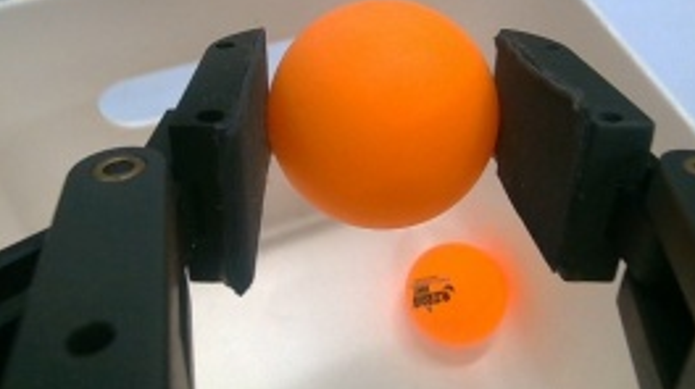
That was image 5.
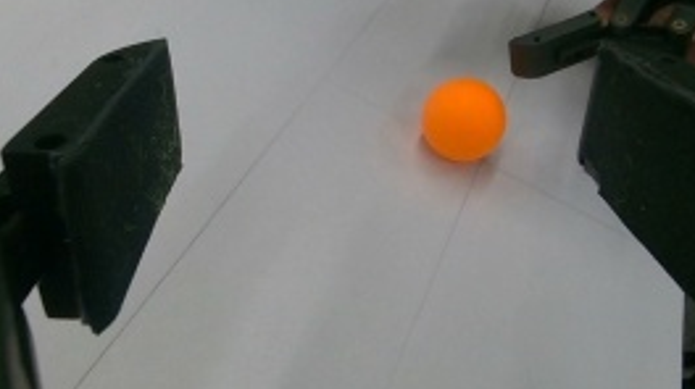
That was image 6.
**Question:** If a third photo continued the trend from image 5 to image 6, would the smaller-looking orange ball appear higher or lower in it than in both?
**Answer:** higher

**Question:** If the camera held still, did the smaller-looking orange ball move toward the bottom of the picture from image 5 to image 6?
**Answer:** no

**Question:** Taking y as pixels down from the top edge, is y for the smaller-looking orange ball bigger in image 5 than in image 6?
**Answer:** yes

